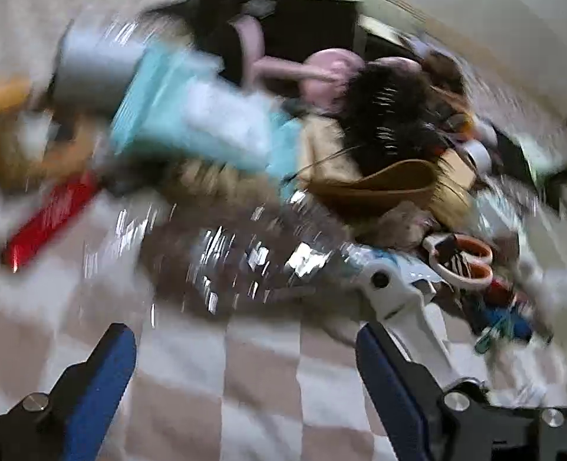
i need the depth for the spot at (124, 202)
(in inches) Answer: 8 inches
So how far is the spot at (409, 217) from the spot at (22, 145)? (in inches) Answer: 11 inches
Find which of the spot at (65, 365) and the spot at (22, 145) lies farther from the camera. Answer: The spot at (22, 145)
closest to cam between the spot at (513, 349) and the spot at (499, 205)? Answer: The spot at (513, 349)
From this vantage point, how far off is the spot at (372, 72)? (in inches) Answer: 14 inches
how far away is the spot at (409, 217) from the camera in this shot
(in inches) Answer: 10 inches
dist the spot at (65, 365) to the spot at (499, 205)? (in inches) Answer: 16 inches
